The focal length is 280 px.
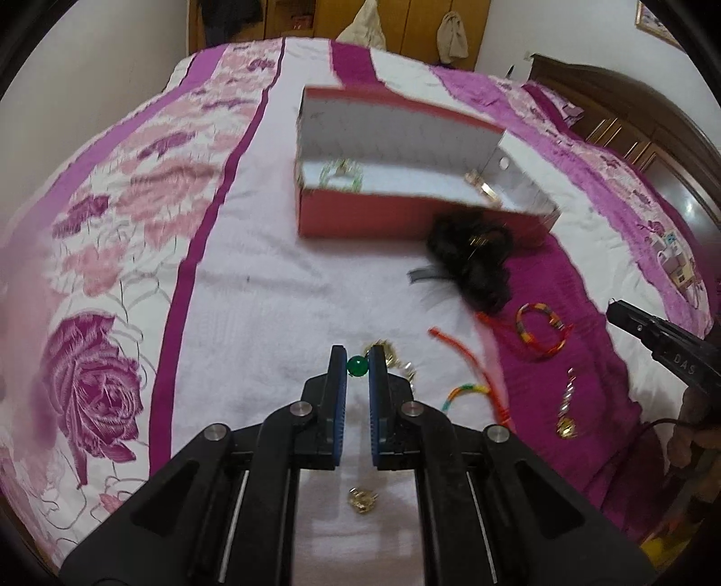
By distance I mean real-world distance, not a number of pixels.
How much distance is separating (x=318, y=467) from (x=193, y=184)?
0.951 feet

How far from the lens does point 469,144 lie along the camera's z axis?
1.051 feet

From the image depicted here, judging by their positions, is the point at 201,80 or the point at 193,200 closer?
the point at 193,200

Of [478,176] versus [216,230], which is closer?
[216,230]

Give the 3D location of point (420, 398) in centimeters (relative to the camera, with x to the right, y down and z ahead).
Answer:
(3.8, 6.5, 14.9)

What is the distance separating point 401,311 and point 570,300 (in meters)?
0.188

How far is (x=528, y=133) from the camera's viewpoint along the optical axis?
701 mm

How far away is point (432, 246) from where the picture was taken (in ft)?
0.702

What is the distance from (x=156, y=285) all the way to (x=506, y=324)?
0.261 m

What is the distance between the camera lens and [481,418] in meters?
0.144

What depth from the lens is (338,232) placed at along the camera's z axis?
21.0 centimetres

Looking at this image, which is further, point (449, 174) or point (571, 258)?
point (449, 174)

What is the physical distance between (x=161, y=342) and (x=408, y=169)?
0.313 meters

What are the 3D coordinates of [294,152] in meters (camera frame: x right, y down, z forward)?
(-0.074, -0.164, 0.303)

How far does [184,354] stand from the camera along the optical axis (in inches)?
5.50

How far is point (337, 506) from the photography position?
10.9cm

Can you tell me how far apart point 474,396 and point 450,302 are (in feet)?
0.230

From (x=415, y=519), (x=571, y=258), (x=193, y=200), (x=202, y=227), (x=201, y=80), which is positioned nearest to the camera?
(x=415, y=519)

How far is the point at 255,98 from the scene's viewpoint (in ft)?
1.531

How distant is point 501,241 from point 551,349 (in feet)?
0.314

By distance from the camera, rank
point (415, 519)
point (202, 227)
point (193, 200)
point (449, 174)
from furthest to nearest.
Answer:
point (449, 174) > point (193, 200) > point (202, 227) > point (415, 519)

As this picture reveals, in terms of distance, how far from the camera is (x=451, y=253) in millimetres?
186

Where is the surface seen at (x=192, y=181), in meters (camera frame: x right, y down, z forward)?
(-0.178, -0.115, 0.247)
